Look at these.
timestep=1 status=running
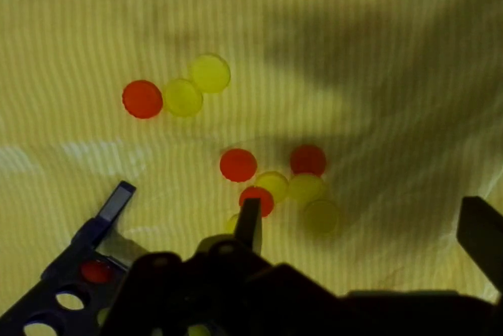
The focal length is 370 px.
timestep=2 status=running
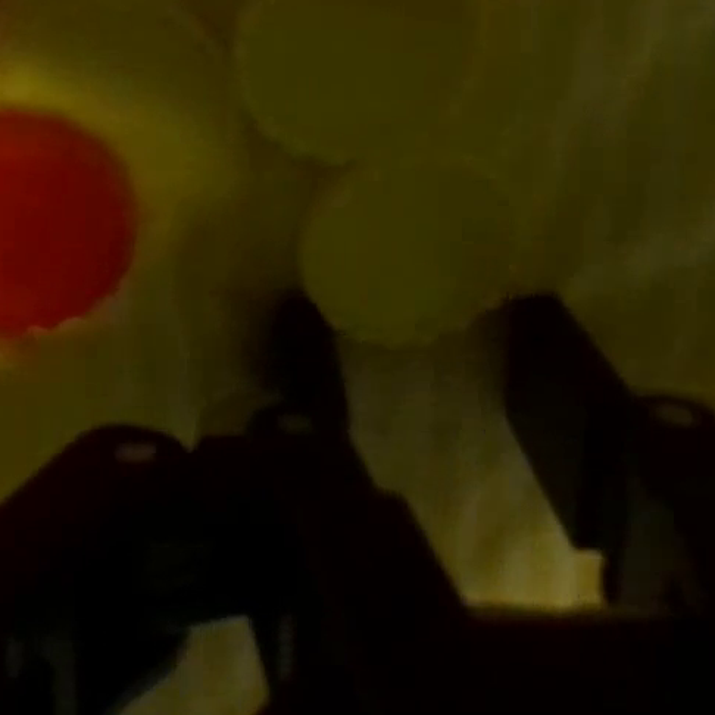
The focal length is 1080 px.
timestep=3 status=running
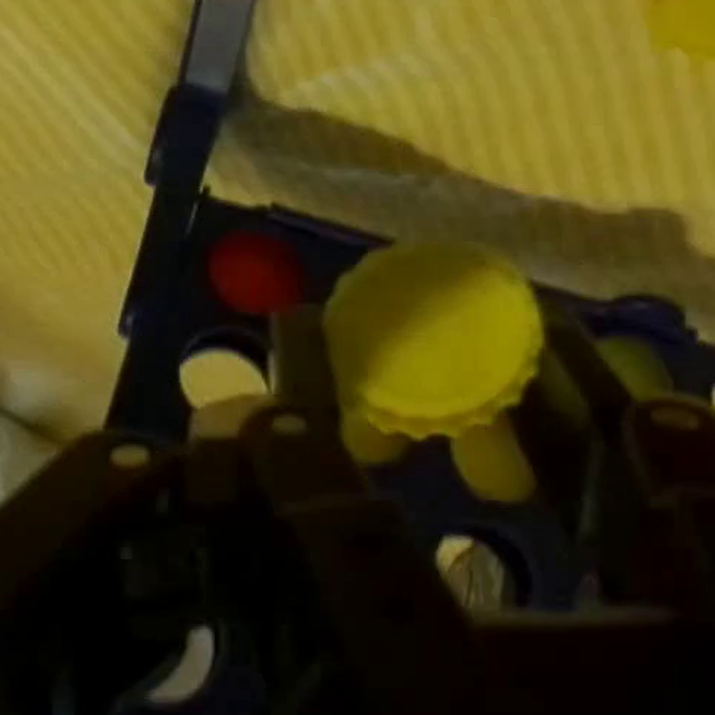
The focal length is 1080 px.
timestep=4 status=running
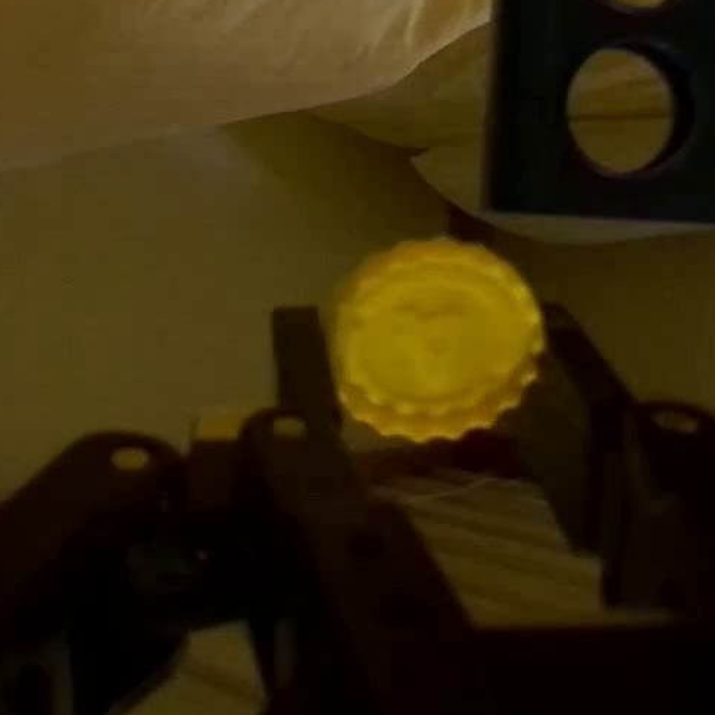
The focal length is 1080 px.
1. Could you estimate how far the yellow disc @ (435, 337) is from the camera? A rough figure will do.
Roughly 6 in
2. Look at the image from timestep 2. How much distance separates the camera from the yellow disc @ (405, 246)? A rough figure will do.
Roughly 6 in
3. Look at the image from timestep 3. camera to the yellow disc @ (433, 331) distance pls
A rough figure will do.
Roughly 6 in
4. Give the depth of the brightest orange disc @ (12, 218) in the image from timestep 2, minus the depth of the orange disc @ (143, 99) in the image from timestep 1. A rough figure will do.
-7 in
